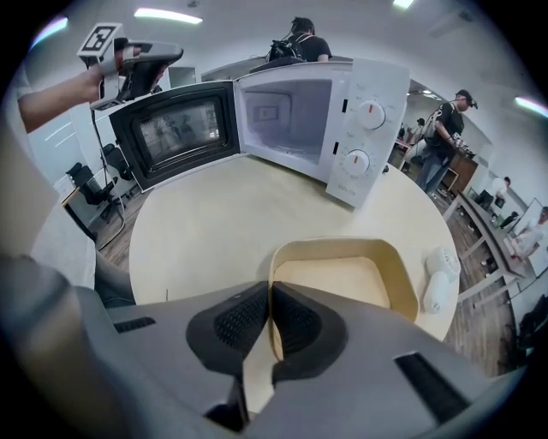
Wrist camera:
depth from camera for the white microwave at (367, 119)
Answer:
approx. 12.6 centimeters
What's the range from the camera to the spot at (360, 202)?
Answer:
approx. 20.2 centimeters
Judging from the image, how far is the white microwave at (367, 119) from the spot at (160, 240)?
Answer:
approx. 39.1 centimeters
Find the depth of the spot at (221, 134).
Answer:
approx. 35.7 centimeters
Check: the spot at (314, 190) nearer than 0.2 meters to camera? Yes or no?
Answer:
no
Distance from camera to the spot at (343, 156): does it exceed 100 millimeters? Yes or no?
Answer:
yes
